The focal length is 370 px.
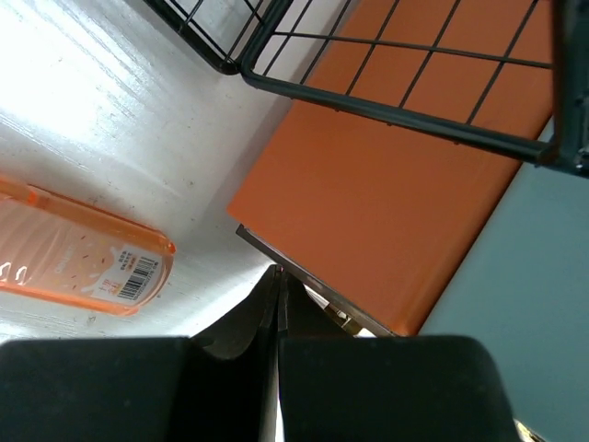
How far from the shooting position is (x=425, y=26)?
0.328 ft

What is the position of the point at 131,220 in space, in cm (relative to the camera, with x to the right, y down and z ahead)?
(-4.9, -0.1, 10.7)

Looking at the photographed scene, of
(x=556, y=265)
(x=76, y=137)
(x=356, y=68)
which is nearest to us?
(x=556, y=265)

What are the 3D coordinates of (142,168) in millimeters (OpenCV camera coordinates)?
(-44, -16, 103)

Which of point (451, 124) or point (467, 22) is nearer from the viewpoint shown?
point (451, 124)

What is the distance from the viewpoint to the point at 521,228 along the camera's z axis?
7.1 centimetres

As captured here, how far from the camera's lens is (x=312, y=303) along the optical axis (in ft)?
0.321

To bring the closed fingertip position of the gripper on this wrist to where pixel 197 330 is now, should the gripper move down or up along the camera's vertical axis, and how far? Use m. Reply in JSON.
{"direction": "down", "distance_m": 0.023}

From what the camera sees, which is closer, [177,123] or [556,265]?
[556,265]

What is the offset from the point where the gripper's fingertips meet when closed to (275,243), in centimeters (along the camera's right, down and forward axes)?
(-0.1, -1.4, -4.5)

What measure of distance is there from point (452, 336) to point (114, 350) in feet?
0.102

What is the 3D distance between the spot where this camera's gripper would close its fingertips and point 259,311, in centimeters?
5.7

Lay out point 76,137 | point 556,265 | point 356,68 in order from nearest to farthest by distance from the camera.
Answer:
point 556,265, point 76,137, point 356,68

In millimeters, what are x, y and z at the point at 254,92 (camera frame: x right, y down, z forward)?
(-13, -42, 117)

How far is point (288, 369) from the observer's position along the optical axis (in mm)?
31

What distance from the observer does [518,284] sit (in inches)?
2.67

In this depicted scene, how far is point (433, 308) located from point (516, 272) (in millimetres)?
17

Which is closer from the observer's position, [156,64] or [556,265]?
[556,265]

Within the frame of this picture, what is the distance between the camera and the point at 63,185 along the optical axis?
0.298 feet

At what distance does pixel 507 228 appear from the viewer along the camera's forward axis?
0.236 feet

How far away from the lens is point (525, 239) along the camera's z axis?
0.070 meters

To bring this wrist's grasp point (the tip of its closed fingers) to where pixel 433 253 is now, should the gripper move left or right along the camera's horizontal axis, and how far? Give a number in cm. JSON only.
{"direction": "right", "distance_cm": 3.4}

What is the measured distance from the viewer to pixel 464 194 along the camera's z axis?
78 mm

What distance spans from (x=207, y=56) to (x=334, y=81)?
0.129 feet

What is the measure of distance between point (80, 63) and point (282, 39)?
0.059 meters

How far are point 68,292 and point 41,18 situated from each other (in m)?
0.062
